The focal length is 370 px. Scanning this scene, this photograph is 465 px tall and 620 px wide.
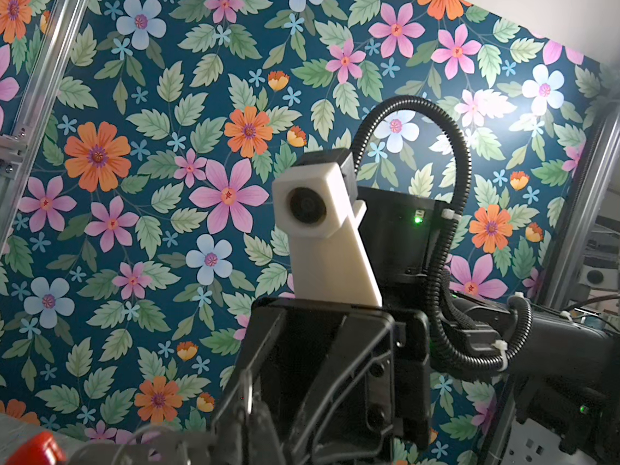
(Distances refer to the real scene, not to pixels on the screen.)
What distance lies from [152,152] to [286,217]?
521 mm

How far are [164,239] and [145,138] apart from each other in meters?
0.176

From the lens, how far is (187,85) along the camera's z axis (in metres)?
0.630

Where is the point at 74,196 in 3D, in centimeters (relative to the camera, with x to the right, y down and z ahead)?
(-42.6, -6.1, 59.9)

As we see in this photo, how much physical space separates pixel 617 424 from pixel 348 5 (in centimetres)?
67.0

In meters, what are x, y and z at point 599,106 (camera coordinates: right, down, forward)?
(0.559, -0.236, 0.822)

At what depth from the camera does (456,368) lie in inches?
11.42

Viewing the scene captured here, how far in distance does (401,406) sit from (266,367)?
7.4 cm

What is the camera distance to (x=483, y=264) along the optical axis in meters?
0.790

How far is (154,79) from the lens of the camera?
0.616 metres

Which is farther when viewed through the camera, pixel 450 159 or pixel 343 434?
pixel 450 159

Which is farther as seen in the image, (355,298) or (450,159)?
(450,159)

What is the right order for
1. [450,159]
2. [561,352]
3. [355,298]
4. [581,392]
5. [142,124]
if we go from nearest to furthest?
1. [355,298]
2. [561,352]
3. [581,392]
4. [142,124]
5. [450,159]

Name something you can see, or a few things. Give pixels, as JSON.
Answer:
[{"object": "bumpy blk hose", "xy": [409, 101]}]

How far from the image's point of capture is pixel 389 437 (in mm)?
187

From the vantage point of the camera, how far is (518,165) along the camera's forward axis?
0.791 metres

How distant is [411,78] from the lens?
72.6 centimetres

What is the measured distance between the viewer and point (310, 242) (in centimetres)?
20.7
